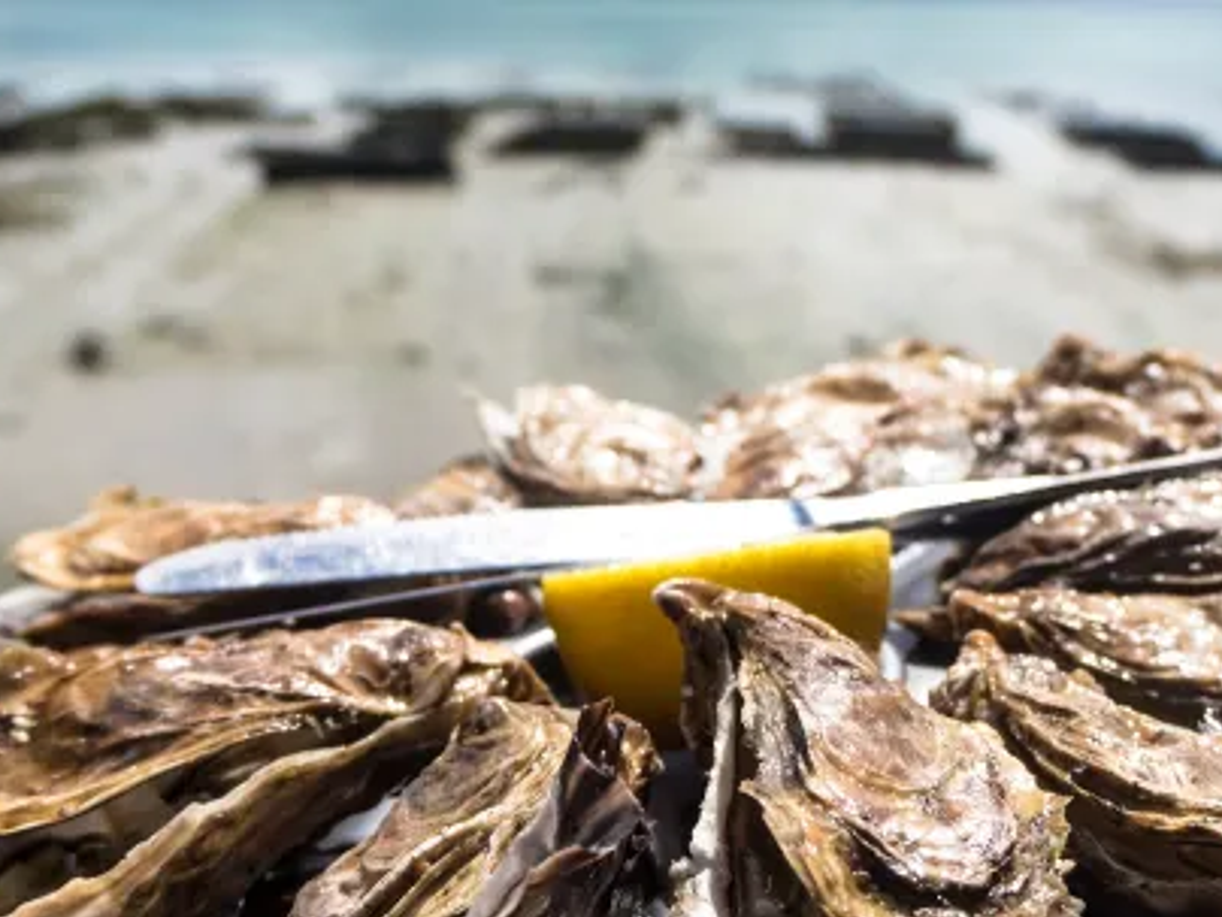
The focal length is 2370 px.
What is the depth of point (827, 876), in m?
0.313
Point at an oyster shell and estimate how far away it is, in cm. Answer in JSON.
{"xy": [152, 785], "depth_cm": 36.0}
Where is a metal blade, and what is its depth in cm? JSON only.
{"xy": [618, 531], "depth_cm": 40.2}
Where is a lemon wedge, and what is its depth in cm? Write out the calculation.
Pixel: (648, 640)
Endpoints: (561, 652), (890, 564)
Size in the image = √((890 - 561)² + (652 - 564)²) = 341 px
Actual size ≈ 5.5 cm
Distance from the camera = focal length × actual size / size in the image = 2370 × 5.5 / 341 = 38.2 cm
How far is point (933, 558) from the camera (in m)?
0.425
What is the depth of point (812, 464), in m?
0.440
